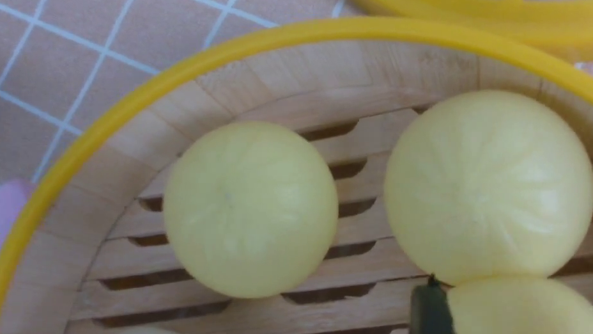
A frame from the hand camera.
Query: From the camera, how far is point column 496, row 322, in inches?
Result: around 5.4 inches
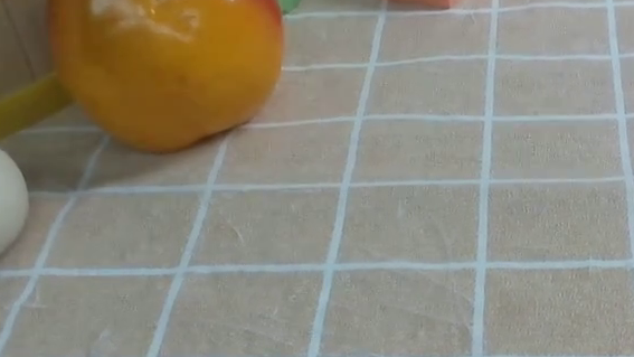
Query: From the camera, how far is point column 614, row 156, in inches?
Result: around 13.7 inches
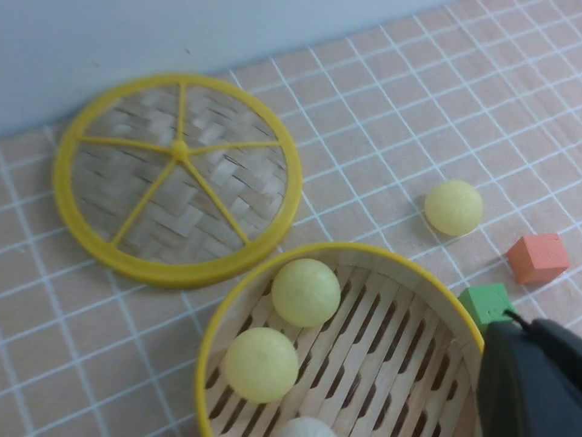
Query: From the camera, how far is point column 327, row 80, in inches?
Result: around 23.6 inches
